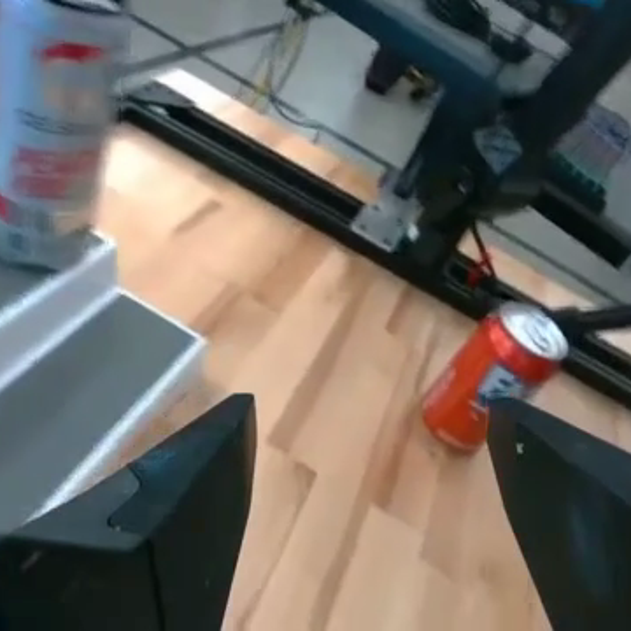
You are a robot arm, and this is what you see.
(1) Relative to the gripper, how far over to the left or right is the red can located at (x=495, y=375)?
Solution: Right: 114 millimetres.
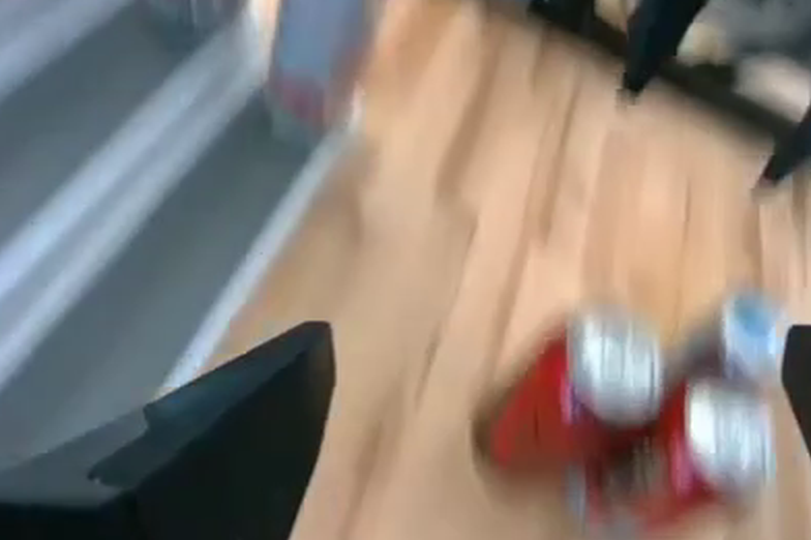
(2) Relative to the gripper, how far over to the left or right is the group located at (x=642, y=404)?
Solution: Right: 57 millimetres.
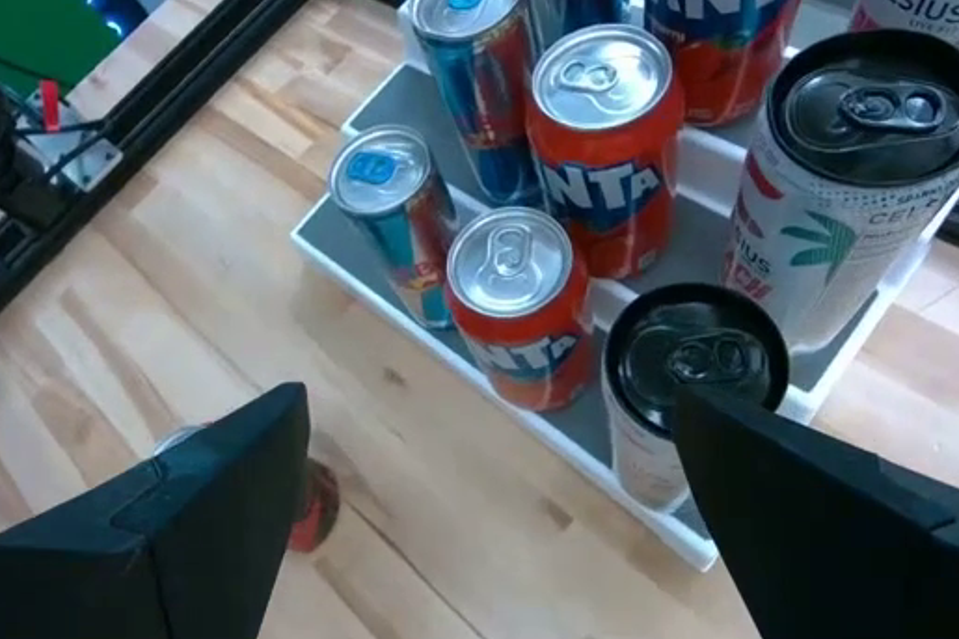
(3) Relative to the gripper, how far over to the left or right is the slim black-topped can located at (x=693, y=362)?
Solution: Right: 65 millimetres.
